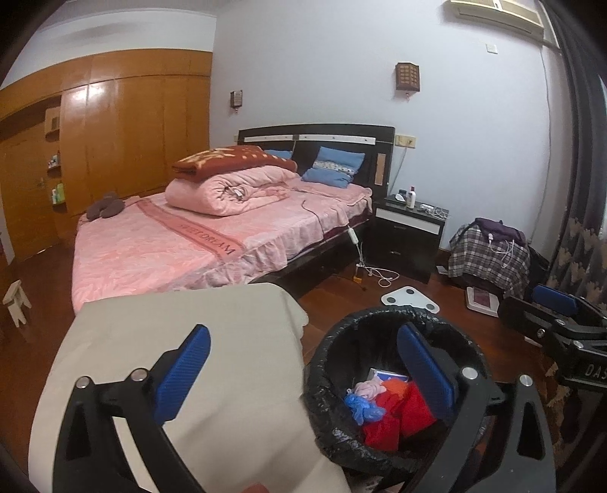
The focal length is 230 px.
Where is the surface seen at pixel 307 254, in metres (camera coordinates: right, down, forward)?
(0.024, -0.019, 1.264)

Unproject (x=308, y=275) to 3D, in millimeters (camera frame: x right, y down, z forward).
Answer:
(29, 97, 1302)

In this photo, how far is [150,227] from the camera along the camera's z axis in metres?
1.04

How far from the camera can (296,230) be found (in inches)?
44.87

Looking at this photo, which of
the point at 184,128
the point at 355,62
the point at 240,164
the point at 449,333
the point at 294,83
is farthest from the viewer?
the point at 184,128

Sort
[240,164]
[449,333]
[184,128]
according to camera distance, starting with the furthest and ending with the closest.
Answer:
[184,128]
[240,164]
[449,333]

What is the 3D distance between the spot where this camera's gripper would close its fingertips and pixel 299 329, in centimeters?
43.1

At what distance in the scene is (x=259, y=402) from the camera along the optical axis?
11.49 inches

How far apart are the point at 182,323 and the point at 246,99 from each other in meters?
2.88

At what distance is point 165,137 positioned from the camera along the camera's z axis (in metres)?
2.49

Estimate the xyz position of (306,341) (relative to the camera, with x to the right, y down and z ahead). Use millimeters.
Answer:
(13, 388, 1043)

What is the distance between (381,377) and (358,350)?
0.340 ft

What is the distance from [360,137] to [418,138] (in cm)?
48.1

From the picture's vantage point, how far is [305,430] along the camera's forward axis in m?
0.25

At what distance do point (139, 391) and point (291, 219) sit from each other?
45.51 inches

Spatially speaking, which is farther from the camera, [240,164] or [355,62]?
[355,62]

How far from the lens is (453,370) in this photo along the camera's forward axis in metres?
0.07

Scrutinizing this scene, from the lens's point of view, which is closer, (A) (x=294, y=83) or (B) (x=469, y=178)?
(B) (x=469, y=178)

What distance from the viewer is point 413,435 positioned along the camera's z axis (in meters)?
0.28

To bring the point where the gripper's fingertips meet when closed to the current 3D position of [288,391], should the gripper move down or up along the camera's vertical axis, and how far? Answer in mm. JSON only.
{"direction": "down", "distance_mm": 169}

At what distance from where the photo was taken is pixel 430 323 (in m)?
0.42

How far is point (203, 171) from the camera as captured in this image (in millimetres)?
1015

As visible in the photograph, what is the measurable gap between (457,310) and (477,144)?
1186 mm

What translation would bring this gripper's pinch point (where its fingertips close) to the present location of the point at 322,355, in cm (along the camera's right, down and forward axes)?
(3.0, 12.0, 21.8)

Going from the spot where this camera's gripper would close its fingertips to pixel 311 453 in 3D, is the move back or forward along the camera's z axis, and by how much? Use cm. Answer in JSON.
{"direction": "forward", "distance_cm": 9.1}

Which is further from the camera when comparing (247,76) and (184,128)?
(184,128)

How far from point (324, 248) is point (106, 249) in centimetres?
118.2
